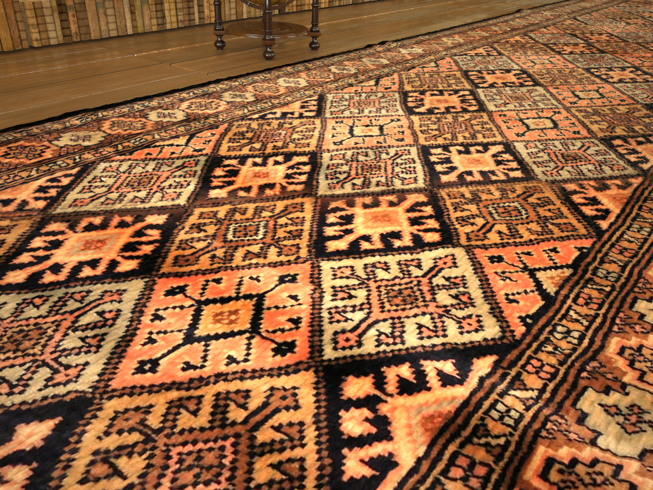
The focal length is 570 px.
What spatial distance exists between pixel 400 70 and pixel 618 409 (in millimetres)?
4702

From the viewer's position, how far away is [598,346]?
2117 millimetres

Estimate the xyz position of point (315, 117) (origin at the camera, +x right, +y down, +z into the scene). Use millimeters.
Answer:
(-82, -1086, 4411)

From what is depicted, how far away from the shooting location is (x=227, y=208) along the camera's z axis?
3.01m

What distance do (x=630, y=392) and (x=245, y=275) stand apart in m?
1.53

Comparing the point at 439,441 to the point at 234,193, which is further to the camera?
the point at 234,193

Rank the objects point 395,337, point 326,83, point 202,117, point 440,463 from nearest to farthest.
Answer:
1. point 440,463
2. point 395,337
3. point 202,117
4. point 326,83

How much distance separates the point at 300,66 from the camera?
5846 mm

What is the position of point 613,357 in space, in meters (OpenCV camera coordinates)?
(1.05, 0.37, 2.06)

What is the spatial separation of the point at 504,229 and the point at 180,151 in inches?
81.7

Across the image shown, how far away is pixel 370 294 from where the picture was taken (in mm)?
2353

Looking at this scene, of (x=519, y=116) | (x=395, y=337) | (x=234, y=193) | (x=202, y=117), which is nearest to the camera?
(x=395, y=337)

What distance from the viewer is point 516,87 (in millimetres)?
5435

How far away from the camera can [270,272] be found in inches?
97.3

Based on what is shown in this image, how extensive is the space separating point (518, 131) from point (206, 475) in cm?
361

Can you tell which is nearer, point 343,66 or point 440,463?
point 440,463

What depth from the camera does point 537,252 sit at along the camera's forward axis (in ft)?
8.91

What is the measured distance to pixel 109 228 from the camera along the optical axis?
2.76 m

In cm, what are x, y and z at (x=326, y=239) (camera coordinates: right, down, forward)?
(0, -8, 274)

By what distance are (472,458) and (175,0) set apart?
7.37m

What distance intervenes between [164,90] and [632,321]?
418cm

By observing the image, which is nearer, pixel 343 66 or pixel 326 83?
pixel 326 83

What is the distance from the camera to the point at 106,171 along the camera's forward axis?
3364mm
